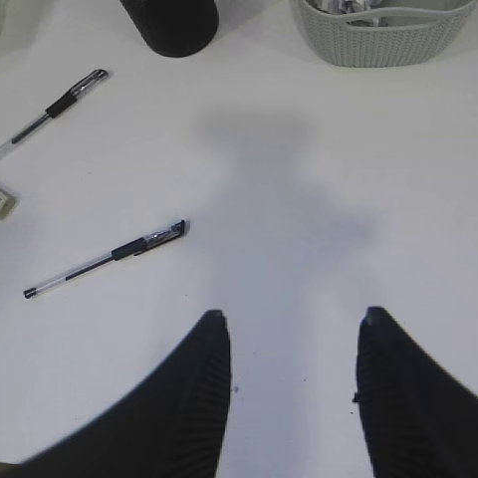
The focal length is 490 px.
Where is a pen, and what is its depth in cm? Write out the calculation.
Position in the image: (147, 243)
Edges: (23, 293), (189, 226)
Size in the image = sqrt((189 - 23)^2 + (293 - 226)^2) = 179 px
Physical size: about 15.4 cm
Distance from the camera = focal length * physical size / size in the image = 490 * 15.4 / 179 = 42.2 cm
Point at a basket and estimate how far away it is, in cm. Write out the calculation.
Position in the image: (413, 35)
Edges: (303, 33), (457, 33)
Size in the image = 457 - 303 = 154 px
Physical size: about 13.2 cm
Distance from the camera = focal length * physical size / size in the image = 490 * 13.2 / 154 = 42.0 cm
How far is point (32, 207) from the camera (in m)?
0.456
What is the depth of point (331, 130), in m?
0.450
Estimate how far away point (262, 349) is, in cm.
40.6
